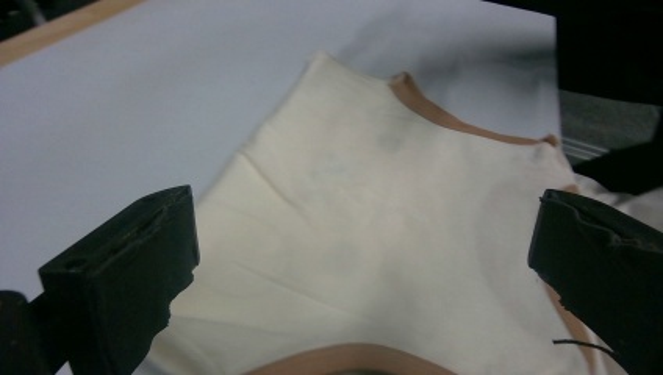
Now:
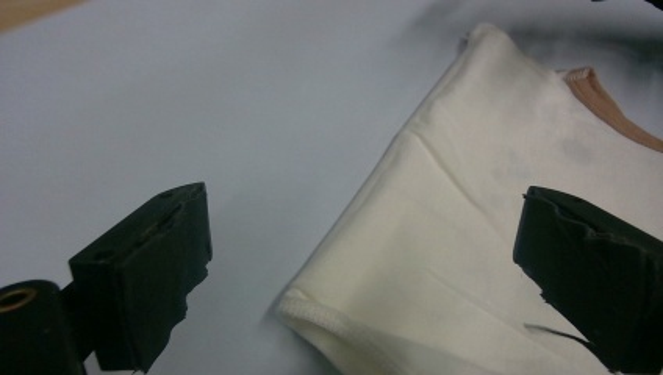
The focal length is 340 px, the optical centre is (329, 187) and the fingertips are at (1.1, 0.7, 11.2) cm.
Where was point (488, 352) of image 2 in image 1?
[278, 317]
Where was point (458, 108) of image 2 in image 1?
[283, 125]
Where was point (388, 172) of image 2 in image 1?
[210, 188]
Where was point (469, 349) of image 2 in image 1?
[262, 318]
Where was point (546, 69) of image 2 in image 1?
[372, 79]
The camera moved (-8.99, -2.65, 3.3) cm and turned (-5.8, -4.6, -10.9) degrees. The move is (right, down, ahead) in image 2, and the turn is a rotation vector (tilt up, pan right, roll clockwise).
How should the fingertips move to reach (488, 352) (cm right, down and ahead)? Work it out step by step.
Same point in image 1: (278, 317)
Lens distortion: small
Without the rotation = (278, 317) rotated by (5.8, 4.6, 10.9) degrees = (287, 269)
Parallax in x = 287 - 488 = -201 px
Pixels from centre = 287 - 329 = -42 px
Depth = (focal length * move right - pixels from centre * move ahead) / parallax = (340 * (-8.99) - (-42) * 3.3) / (-201) = (-3056.6 - (-138.6)) / (-201) = -2918 / (-201) = 14.5 cm
Right of the camera = (x - centre x) * depth / focal length = (488 - 329) * 14.5 / 340 = 6.8 cm
Down from the camera = (y - centre y) * depth / focal length = (352 - 187) * 14.5 / 340 = 7.0 cm
From the fingertips = (right, down, depth) - fingertips = (6.8, 7.0, 14.5) - (1.1, 0.7, 11.2) = (5.7, 6.3, 3.3) cm
If I closed now, would that point be between the fingertips? no
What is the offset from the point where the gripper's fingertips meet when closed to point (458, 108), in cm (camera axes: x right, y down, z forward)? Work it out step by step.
Same point in image 1: (283, 125)
Lens distortion: small
Without the rotation = (283, 125) rotated by (5.8, 4.6, 10.9) degrees = (326, 84)
Parallax in x = 326 - 458 = -132 px
Pixels from centre = 326 - 329 = -3 px
Depth = (focal length * move right - pixels from centre * move ahead) / parallax = (340 * (-8.99) - (-3) * 3.3) / (-132) = (-3056.6 - (-9.9)) / (-132) = -3046.7 / (-132) = 23.1 cm
Right of the camera = (x - centre x) * depth / focal length = (458 - 329) * 23.1 / 340 = 8.8 cm
Down from the camera = (y - centre y) * depth / focal length = (108 - 187) * 23.1 / 340 = -5.4 cm
From the fingertips = (right, down, depth) - fingertips = (8.8, -5.4, 23.1) - (1.1, 0.7, 11.2) = (7.7, -6.1, 11.9) cm
If I closed now, would that point be between the fingertips? no
